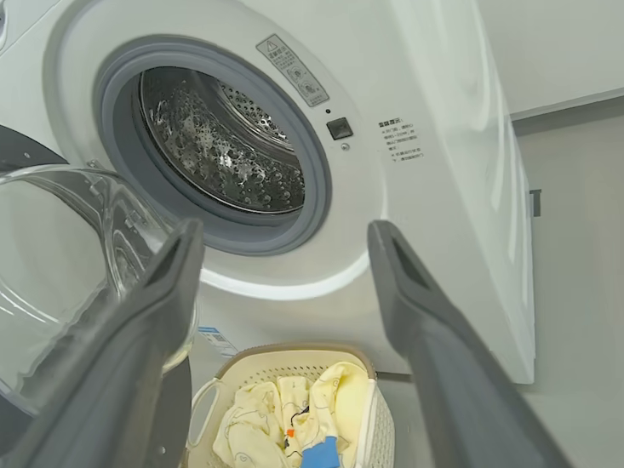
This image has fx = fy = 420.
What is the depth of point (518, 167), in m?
0.742
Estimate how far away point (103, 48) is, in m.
0.448
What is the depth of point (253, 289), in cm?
63.8
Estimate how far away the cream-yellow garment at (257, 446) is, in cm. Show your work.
Real span ~ 8.7 cm
Endpoints: (219, 456), (282, 441)
Span in pixels = sqrt((282 - 219)**2 + (456 - 441)**2) = 65 px
Distance = focal length * real span / span in pixels = 420 * 8.7 / 65 = 56.2 cm
